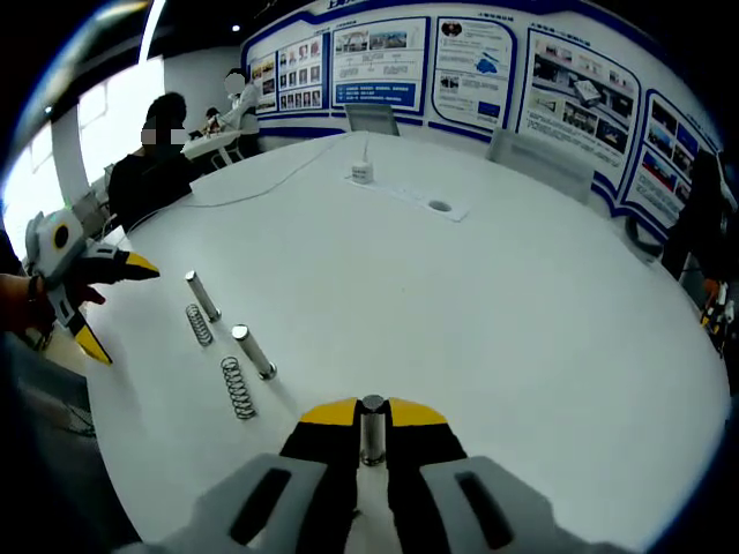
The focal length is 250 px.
Comparing how far point (415,257) and point (281,327) are from the camera, the nearer is point (281,327).
Comparing how far point (202,189) and point (340,120) are from the camera, the nearer is point (202,189).
Comparing how far point (473,420) and point (430,172) are from the camera, the nearer is point (473,420).
In camera coordinates, point (574,358) has a depth of seven inches.
The vector from point (340,120) to point (574,358) has a length of one hundred eighteen inches.
